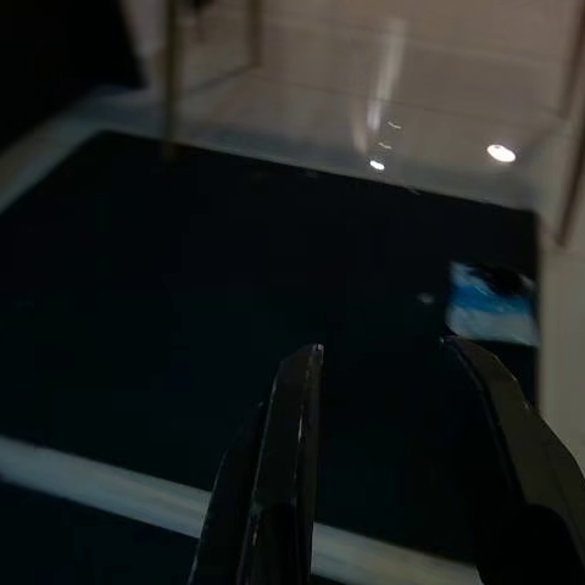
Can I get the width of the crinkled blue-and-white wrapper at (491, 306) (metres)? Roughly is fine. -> Around 0.17 m, I'd say.
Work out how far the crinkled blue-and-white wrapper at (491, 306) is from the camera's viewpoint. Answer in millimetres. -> The depth is 966 mm.
